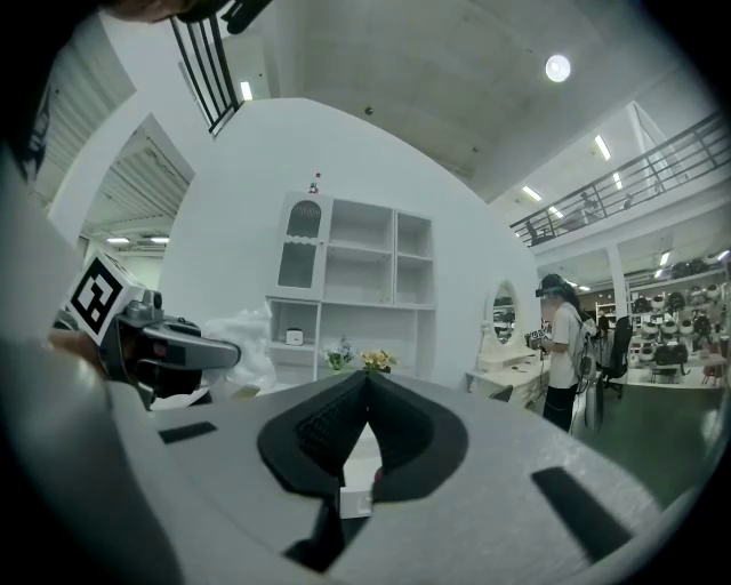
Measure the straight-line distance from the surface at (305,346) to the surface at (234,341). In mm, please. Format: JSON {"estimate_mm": 762}
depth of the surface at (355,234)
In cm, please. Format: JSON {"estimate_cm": 124.3}
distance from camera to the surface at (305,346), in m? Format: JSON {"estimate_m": 0.856}
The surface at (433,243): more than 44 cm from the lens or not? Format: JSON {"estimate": true}
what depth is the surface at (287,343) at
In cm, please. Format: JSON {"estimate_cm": 84.7}
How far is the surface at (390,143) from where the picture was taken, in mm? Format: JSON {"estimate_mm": 1488}
